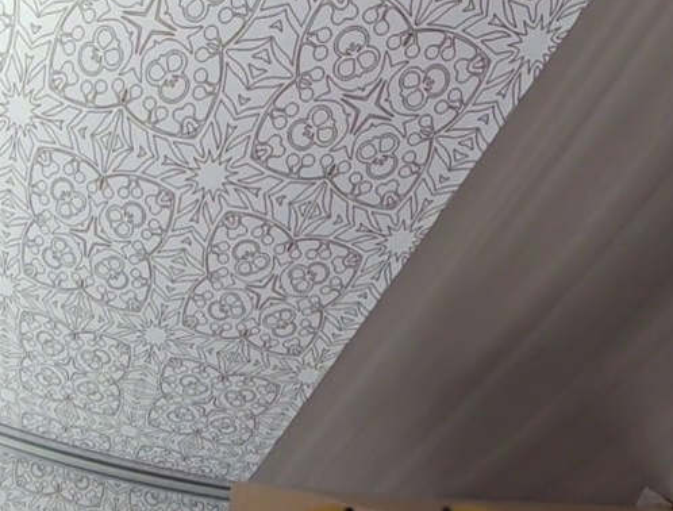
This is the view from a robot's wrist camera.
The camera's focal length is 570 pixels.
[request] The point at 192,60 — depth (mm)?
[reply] 453
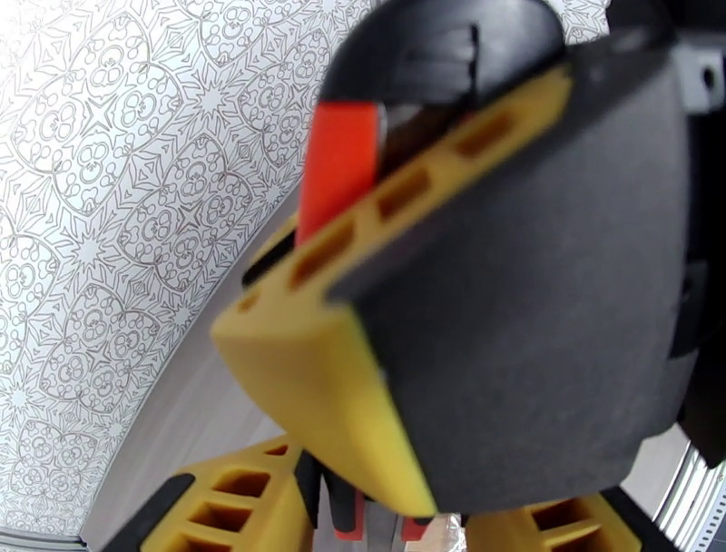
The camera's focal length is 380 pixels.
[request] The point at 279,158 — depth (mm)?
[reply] 576
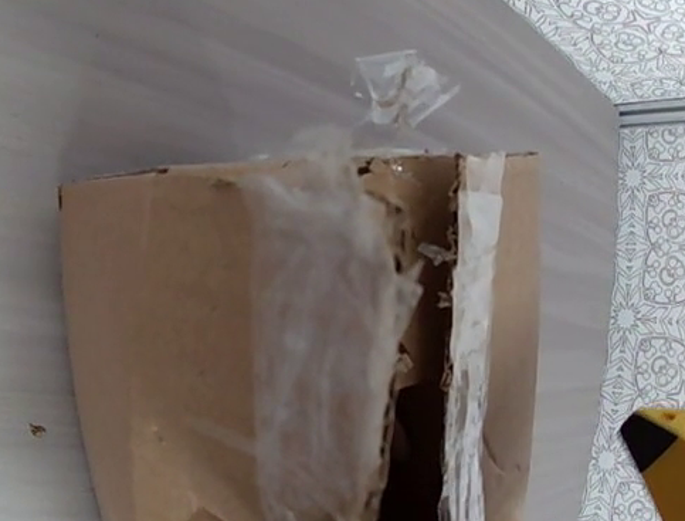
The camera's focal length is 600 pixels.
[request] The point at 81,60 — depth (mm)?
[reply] 281
